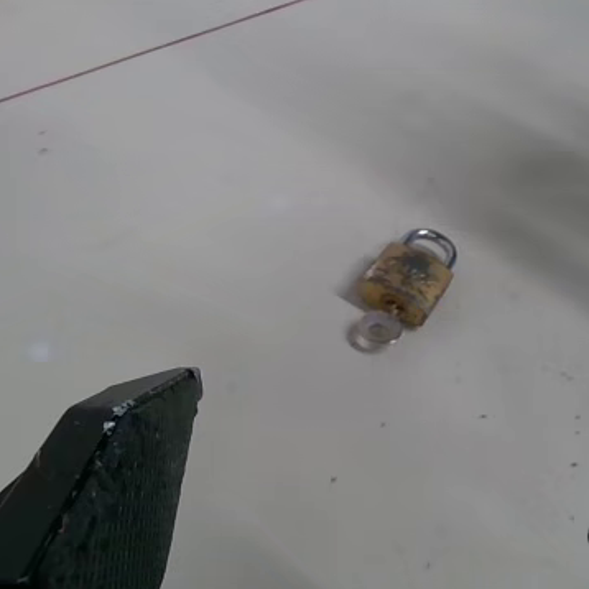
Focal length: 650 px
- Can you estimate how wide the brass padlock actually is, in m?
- 0.023 m
